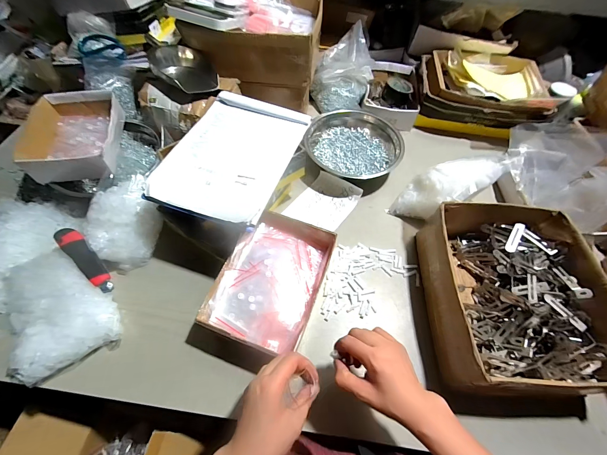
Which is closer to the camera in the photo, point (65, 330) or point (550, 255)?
point (65, 330)

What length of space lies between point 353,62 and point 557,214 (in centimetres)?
62.4

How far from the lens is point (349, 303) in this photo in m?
0.545

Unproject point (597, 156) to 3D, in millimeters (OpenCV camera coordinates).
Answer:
(616, -148, 577)

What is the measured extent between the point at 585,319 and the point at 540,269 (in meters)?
0.100

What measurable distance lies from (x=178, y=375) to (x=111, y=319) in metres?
0.151

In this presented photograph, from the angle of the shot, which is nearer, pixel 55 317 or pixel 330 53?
pixel 55 317

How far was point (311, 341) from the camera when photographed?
0.510 metres

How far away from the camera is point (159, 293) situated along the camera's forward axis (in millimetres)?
550

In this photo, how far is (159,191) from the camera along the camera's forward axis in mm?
477

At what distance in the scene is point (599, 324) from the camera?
0.470 m

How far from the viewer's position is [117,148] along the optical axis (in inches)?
24.80

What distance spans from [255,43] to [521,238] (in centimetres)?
72.3

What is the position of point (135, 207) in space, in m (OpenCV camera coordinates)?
(-0.340, -0.041, 0.556)

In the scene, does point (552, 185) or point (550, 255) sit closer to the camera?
point (550, 255)

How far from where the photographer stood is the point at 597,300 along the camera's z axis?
1.549ft

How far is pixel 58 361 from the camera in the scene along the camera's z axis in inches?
17.77

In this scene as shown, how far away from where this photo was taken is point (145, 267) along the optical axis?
57.0 centimetres

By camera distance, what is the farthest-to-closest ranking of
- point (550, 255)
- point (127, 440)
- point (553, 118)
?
point (553, 118)
point (127, 440)
point (550, 255)

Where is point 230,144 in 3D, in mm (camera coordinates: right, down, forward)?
(-147, -166, 552)

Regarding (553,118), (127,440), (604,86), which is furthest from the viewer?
(553,118)

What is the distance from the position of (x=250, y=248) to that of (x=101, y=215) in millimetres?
305

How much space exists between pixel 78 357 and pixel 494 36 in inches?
50.31
